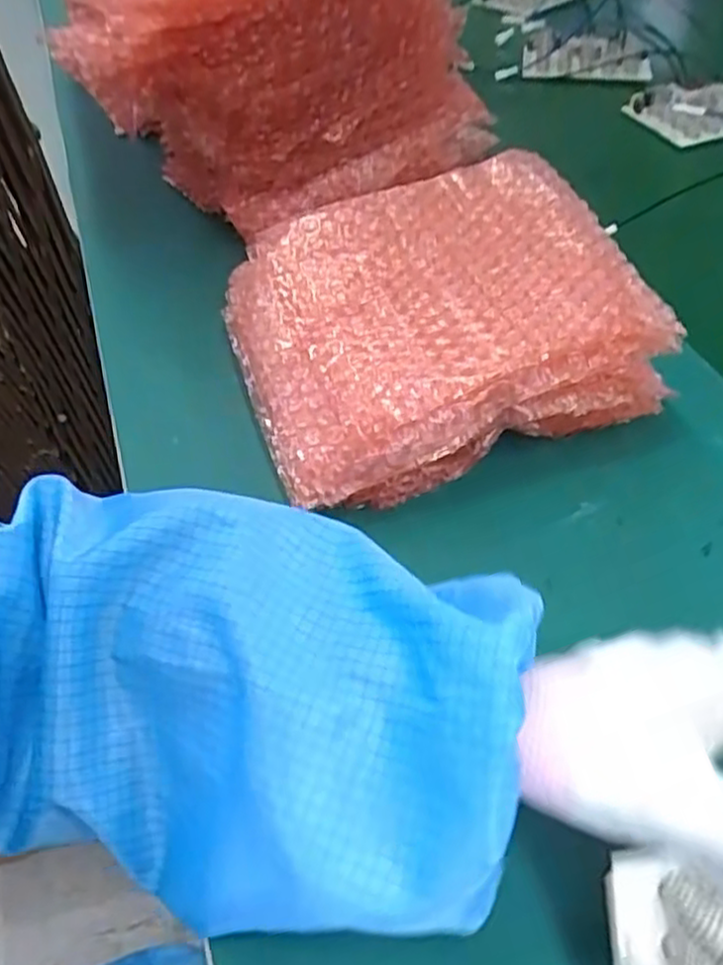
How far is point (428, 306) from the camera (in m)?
0.38
